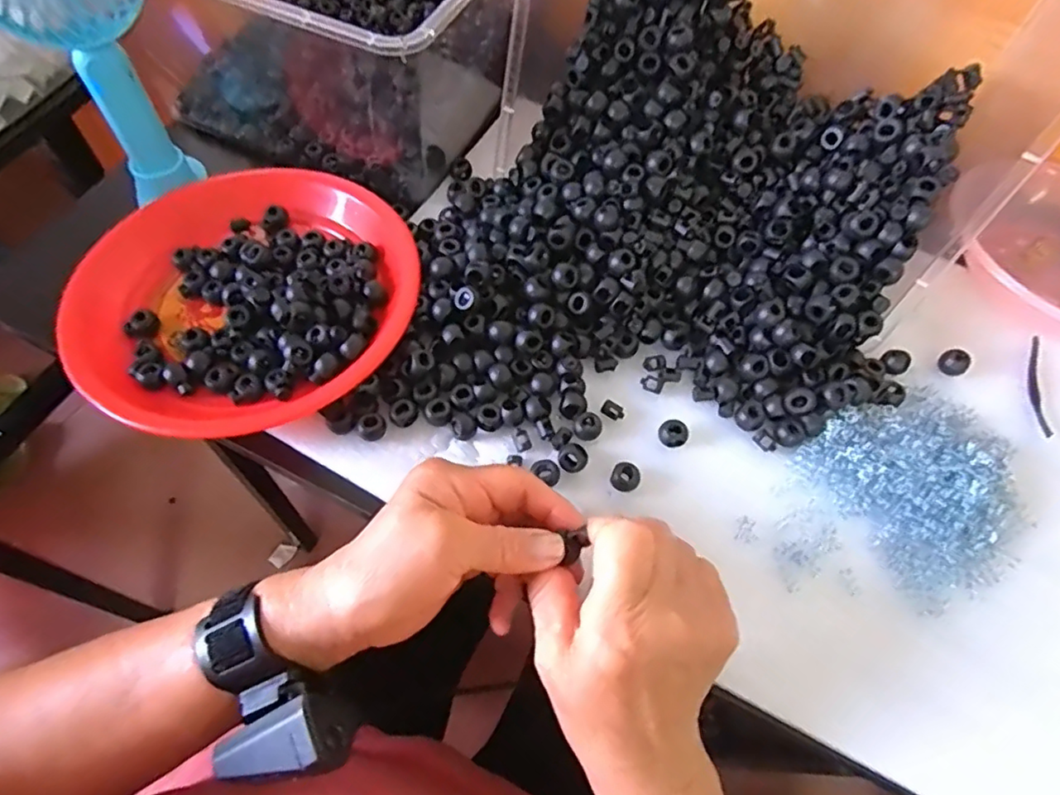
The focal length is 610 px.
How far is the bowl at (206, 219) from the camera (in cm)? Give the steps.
Opposite edges: (58, 302), (417, 302)
Actual size ≈ 24.5 cm
Size in the image = 417 − 58 = 359 px
Depth = focal length × actual size / size in the image = 610 × 24.5 / 359 = 41.6 cm
